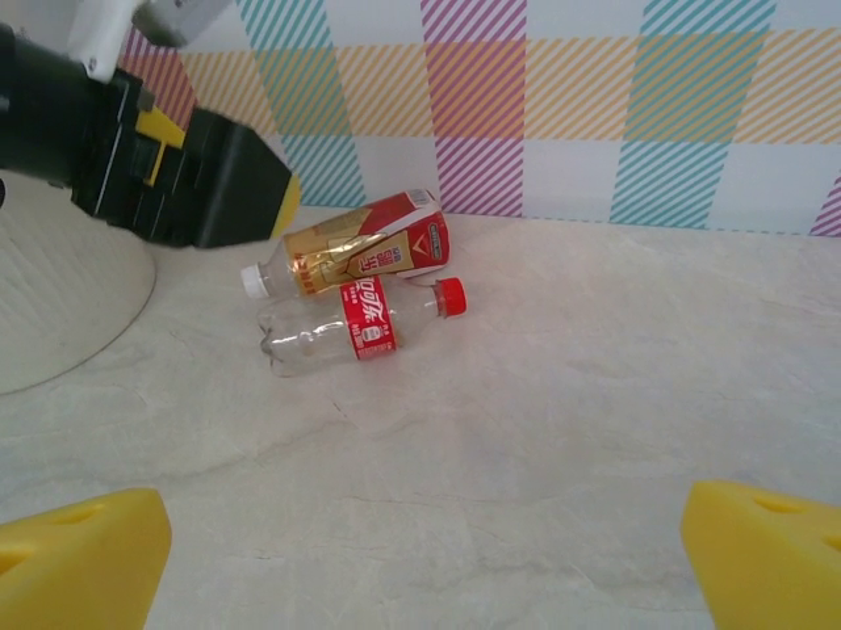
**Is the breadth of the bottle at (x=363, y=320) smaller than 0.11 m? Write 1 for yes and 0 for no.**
1

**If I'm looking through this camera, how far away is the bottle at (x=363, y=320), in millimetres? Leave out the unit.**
379

